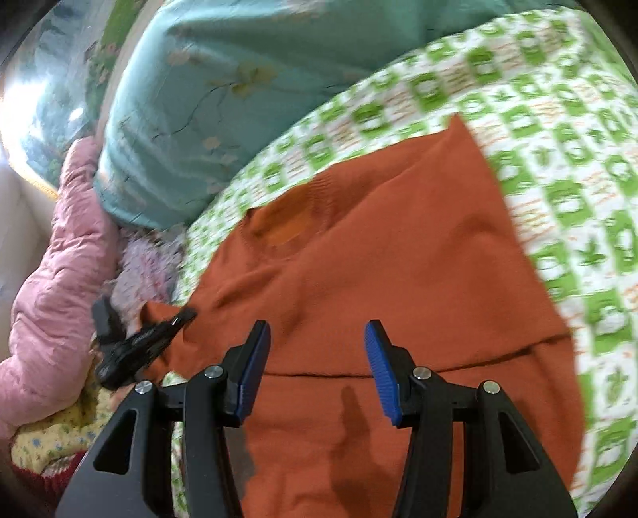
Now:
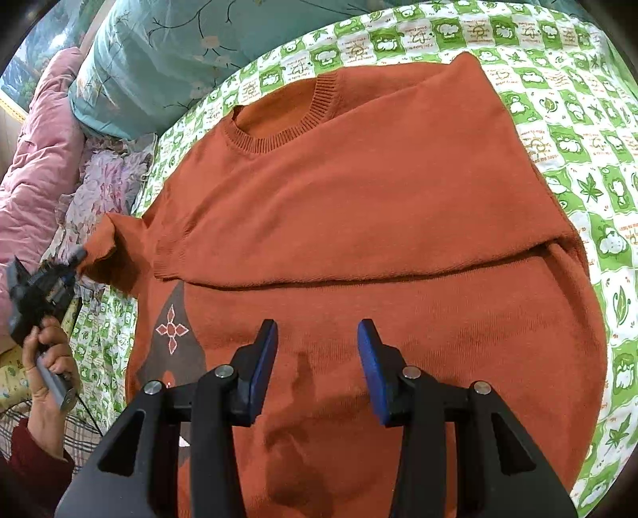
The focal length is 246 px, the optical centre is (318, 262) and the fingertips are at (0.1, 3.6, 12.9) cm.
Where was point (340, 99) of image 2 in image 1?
[336, 203]
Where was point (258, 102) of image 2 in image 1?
[266, 208]
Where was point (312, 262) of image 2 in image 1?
[326, 361]
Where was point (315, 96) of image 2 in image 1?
[313, 203]
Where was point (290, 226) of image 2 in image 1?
[306, 331]
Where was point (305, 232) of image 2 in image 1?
[319, 337]
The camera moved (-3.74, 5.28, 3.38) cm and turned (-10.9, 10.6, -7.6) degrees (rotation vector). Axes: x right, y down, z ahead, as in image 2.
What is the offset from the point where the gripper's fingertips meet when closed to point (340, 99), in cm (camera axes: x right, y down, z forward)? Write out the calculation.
Match in image 1: (336, 203)
Lens distortion: too large to triangulate
Depth ≈ 20.5 cm
Right of the camera ≈ 2.2 cm
Down from the camera ≈ -16.4 cm
From the fingertips = (right, down, depth) - fingertips = (2.2, -16.4, 20.5) - (0.1, 3.6, 12.9) = (2.1, -20.0, 7.6) cm
Between the fingers? no
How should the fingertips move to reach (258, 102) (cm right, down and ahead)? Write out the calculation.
Match in image 1: (266, 208)
Lens distortion: too large to triangulate
Depth ≈ 24.1 cm
Right of the camera ≈ -7.1 cm
Down from the camera ≈ -19.2 cm
From the fingertips = (right, down, depth) - fingertips = (-7.1, -19.2, 24.1) - (0.1, 3.6, 12.9) = (-7.2, -22.8, 11.2) cm
Between the fingers? no
